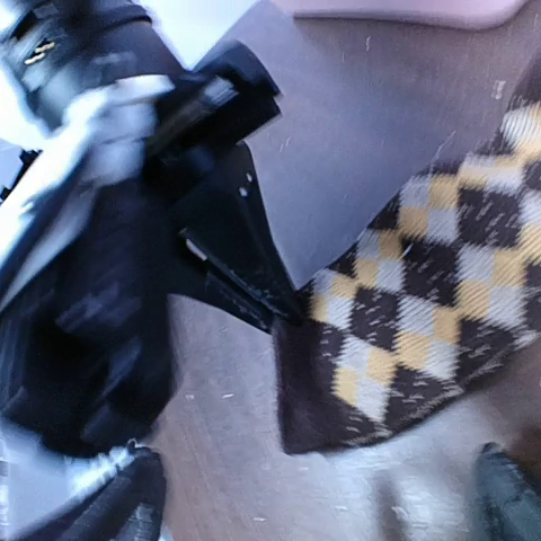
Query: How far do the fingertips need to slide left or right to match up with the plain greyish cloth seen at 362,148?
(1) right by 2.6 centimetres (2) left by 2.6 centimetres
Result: (1)
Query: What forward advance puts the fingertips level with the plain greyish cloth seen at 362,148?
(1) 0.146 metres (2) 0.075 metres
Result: (1)
